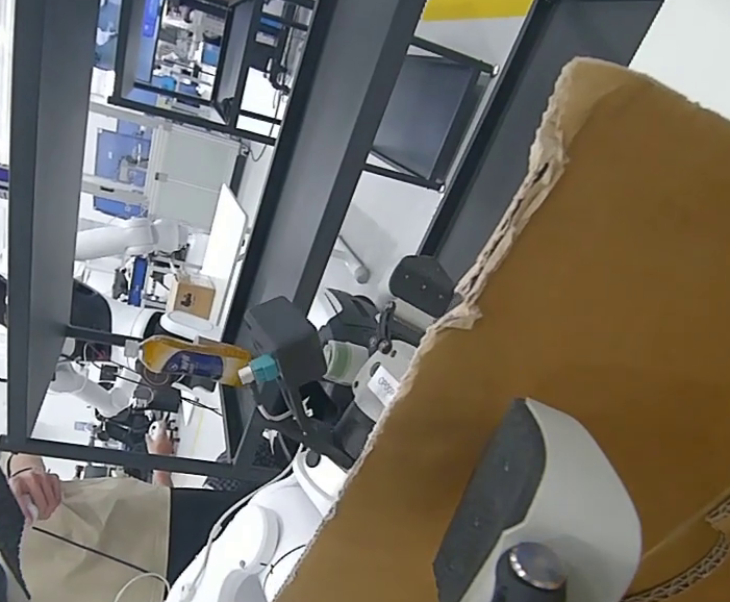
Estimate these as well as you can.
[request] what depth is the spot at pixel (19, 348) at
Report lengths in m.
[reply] 0.539 m
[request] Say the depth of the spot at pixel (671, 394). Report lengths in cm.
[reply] 11.9 cm
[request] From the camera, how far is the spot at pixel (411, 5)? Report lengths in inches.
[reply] 21.2 in
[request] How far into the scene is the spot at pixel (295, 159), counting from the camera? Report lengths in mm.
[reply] 775 mm
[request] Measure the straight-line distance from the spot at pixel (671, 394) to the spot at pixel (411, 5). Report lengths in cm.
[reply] 51.8 cm
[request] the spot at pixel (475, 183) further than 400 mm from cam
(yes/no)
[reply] yes
